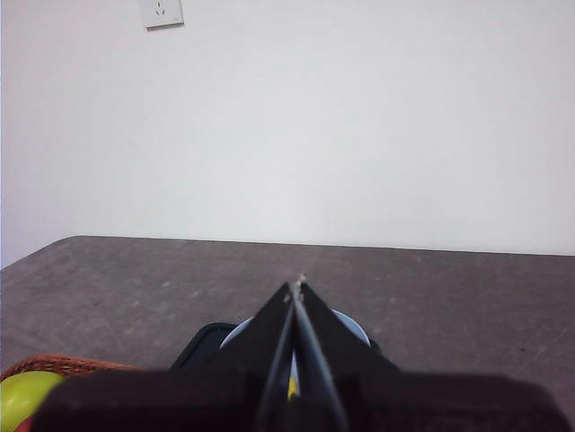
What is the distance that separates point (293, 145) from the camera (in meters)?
0.817

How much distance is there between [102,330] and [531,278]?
27.46 inches

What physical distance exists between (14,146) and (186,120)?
49.1 centimetres

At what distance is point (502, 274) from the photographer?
69.0 cm

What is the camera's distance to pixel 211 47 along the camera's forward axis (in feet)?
2.602

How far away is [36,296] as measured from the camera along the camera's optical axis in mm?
766

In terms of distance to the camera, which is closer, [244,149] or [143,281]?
[143,281]

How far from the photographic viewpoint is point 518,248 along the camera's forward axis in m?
0.762

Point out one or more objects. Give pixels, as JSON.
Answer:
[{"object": "plate", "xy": [350, 327]}, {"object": "lemon", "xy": [292, 390]}]

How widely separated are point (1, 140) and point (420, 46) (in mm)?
1009

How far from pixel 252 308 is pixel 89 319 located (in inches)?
10.79

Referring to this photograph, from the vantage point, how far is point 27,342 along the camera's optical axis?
2.076ft

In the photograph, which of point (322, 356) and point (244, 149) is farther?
point (244, 149)

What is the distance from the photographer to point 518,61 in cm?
65.7

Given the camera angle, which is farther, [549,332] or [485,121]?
[485,121]

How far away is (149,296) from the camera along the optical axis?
72.9cm

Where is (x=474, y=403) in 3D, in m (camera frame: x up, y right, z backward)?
(-0.025, 0.024, -0.053)

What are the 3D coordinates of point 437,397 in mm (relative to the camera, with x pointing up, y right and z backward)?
(-24, 19, -54)
